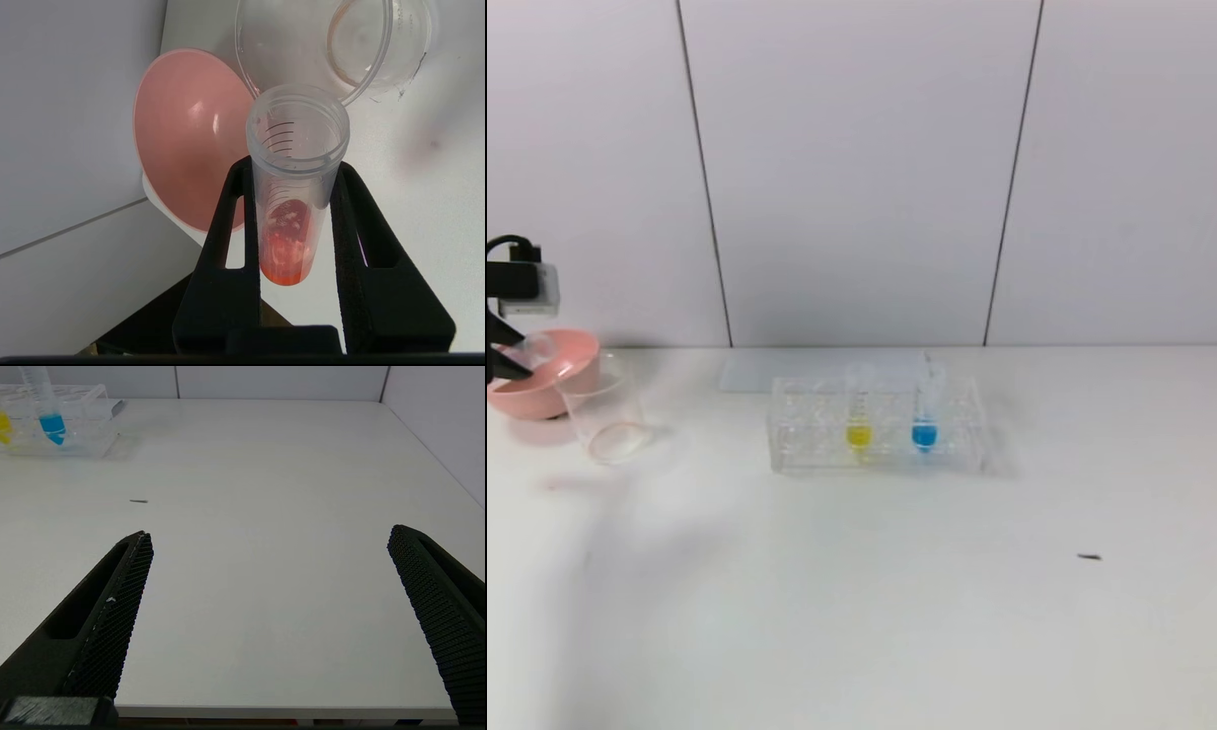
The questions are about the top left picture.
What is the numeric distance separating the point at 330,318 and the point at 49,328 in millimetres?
399

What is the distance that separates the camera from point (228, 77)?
27.4 centimetres

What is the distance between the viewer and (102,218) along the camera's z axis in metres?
0.438

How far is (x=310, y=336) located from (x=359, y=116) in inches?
8.63

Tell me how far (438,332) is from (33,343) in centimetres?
55.9

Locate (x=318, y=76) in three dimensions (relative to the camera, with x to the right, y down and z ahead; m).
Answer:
(0.061, -0.084, 0.255)

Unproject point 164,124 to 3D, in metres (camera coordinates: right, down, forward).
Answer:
(-0.073, -0.055, 0.312)

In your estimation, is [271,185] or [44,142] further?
[44,142]

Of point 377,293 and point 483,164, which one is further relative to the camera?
point 483,164

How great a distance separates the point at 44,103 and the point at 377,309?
0.323 m

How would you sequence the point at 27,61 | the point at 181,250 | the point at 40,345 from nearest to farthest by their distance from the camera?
the point at 27,61, the point at 40,345, the point at 181,250

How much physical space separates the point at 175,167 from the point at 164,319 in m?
0.870

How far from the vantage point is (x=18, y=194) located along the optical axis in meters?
0.328

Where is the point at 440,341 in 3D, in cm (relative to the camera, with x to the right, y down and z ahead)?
(3.9, 3.2, 6.1)

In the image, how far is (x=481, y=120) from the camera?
20.0 centimetres

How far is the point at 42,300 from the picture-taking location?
1.422ft

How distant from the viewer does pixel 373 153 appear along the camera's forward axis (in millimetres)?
251

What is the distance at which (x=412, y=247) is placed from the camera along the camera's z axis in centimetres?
25.4

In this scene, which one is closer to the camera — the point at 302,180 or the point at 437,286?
the point at 302,180

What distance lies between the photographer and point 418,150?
0.230 metres

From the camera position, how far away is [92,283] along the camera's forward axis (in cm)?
50.3

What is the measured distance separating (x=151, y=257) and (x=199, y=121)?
0.375 metres

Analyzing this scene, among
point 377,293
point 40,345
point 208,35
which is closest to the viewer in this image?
point 377,293
